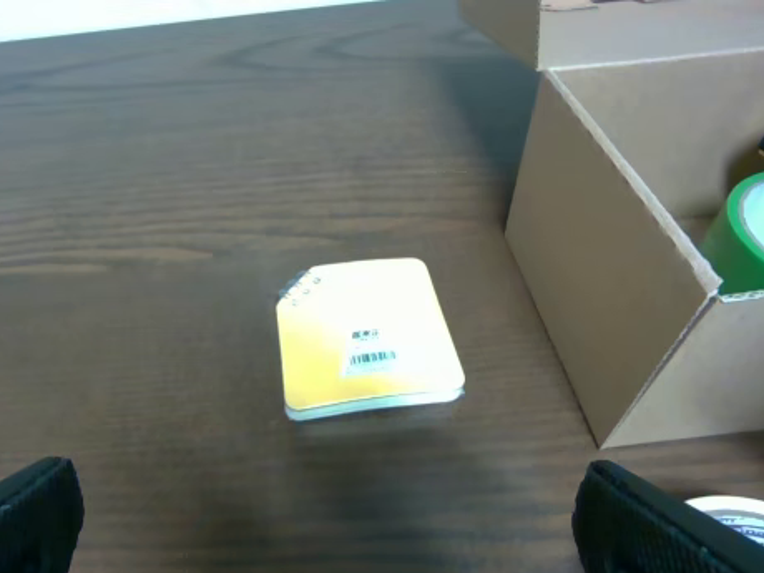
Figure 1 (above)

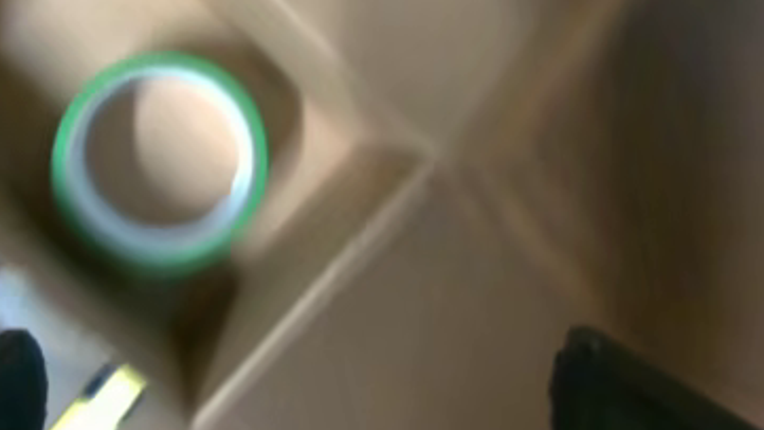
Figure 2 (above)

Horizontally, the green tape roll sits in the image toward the left.
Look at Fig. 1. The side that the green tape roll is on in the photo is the right.
